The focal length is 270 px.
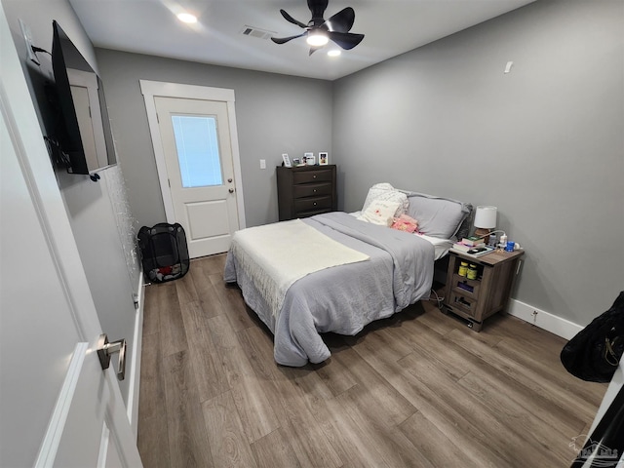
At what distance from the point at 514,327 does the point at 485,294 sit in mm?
475

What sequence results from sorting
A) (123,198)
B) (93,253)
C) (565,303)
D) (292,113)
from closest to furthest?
(93,253), (565,303), (123,198), (292,113)

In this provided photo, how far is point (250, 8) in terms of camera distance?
2.04 meters

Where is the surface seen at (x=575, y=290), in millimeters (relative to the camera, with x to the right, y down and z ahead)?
(2002, 426, 2047)

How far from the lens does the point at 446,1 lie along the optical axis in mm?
2004

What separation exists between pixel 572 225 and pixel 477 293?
32.9 inches

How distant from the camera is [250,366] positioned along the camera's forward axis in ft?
6.18

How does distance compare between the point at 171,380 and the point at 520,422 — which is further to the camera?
the point at 171,380

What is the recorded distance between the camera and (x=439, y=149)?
9.35 ft

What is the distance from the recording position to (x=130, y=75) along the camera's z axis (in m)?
2.95

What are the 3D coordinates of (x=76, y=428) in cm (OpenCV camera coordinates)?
(-45, 37, 51)

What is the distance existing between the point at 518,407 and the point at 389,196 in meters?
2.12

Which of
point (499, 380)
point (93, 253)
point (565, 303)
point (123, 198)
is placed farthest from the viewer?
point (123, 198)

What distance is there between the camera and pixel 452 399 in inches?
63.5

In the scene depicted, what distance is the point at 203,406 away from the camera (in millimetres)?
1595

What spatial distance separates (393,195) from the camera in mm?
3072

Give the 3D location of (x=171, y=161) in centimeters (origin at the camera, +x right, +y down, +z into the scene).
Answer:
(-175, -90, 335)

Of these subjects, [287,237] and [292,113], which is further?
[292,113]

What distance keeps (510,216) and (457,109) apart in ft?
3.73

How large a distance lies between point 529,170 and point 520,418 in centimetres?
180

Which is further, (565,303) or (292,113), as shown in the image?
(292,113)

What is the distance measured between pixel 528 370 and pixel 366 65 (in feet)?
11.7

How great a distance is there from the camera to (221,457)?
1.33 m
